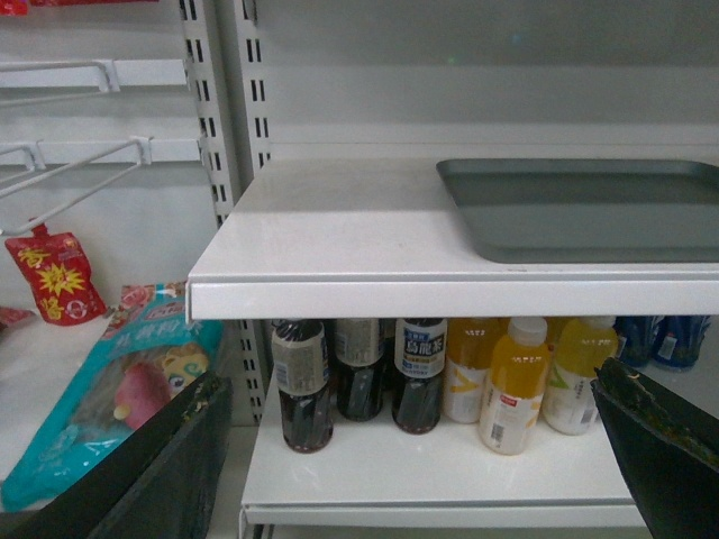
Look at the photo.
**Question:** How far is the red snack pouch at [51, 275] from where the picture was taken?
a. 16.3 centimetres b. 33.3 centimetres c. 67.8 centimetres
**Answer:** c

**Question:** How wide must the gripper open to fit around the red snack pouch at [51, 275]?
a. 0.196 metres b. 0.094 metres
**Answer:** b

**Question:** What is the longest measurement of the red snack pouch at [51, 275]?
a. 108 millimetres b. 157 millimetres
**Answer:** b

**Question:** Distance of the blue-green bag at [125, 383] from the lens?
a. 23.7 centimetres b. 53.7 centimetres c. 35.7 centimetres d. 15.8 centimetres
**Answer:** b

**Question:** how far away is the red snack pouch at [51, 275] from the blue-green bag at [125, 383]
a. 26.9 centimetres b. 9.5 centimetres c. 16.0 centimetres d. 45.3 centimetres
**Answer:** a

